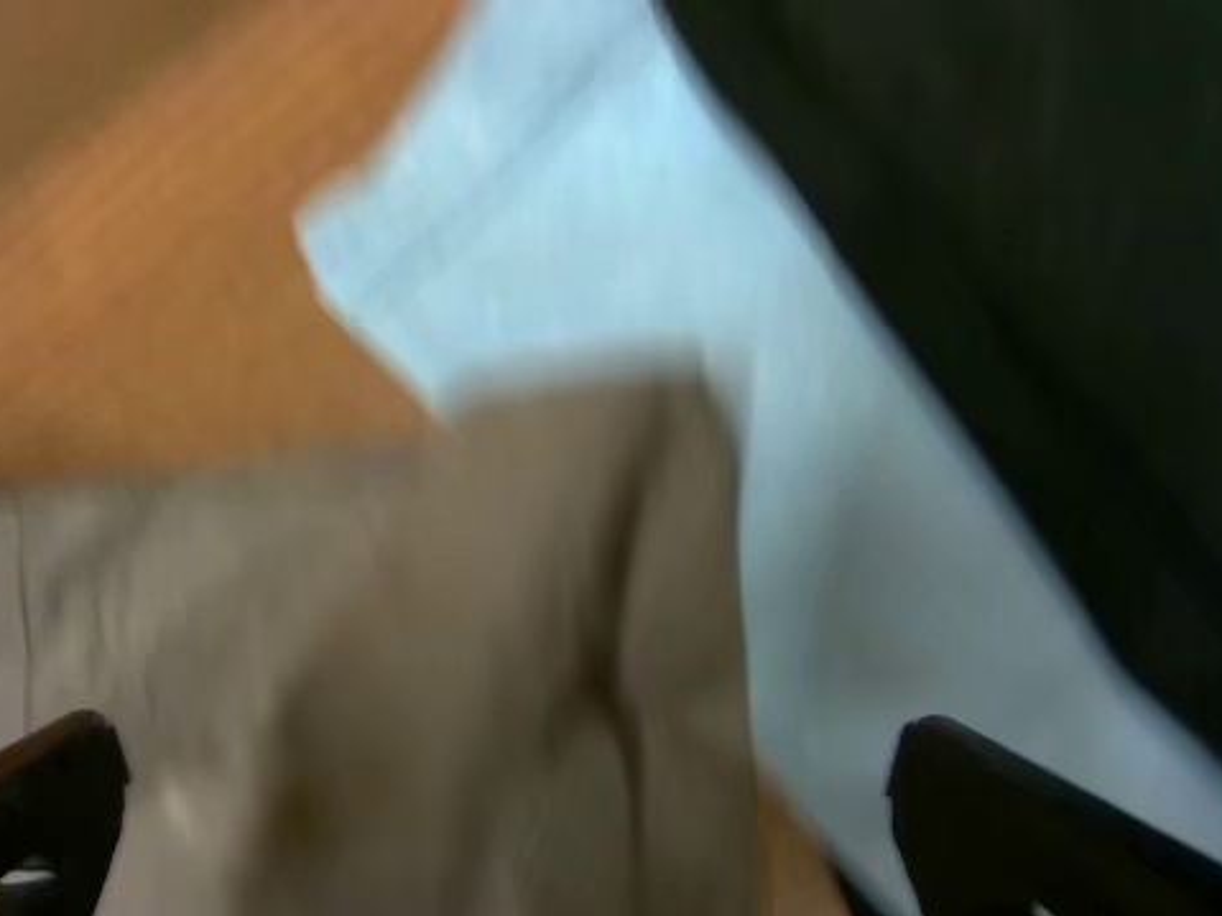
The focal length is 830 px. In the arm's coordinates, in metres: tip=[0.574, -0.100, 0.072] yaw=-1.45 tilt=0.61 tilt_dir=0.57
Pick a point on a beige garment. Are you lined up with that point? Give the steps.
Beige garment: pixel (396, 646)
Where the gripper would land if lowered straight down: (615, 673)
Offset right in the image ≈ -0.048 m
Offset up in the image ≈ 0.003 m
Image right, in the arm's axes = (cos(yaw), sin(yaw)) = (cos(-1.45), sin(-1.45)) = (0.121, -0.993)
Image up, in the arm's axes = (-sin(yaw), cos(yaw)) = (0.993, 0.121)
Move = offset right * image right + offset up * image up = -0.048 * (0.121, -0.993) + 0.003 * (0.993, 0.121) = (-0.003, 0.048) m
Goal = tip + move = (0.574, -0.100) + (-0.003, 0.048) = (0.571, -0.052) m
Distance to move = sqrt((-0.003)^2 + 0.048^2) = 0.048 m
Lined up (within 0.02 m)? 0.048 >= 0.02, so no
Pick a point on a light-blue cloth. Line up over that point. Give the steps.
Light-blue cloth: pixel (567, 225)
Where the gripper would land if lowered straight down: (615, 673)
Offset right in the image ≈ -0.008 m
Offset up in the image ≈ 0.091 m
Image right, in the arm's axes = (cos(yaw), sin(yaw)) = (cos(-1.45), sin(-1.45)) = (0.121, -0.993)
Image up, in the arm's axes = (-sin(yaw), cos(yaw)) = (0.993, 0.121)
Move = offset right * image right + offset up * image up = -0.008 * (0.121, -0.993) + 0.091 * (0.993, 0.121) = (0.089, 0.019) m
Goal = tip + move = (0.574, -0.100) + (0.089, 0.019) = (0.663, -0.081) m
Distance to move = sqrt(0.089^2 + 0.019^2) = 0.091 m
Lined up before moving (within 0.02 m)? 0.091 >= 0.02, so no
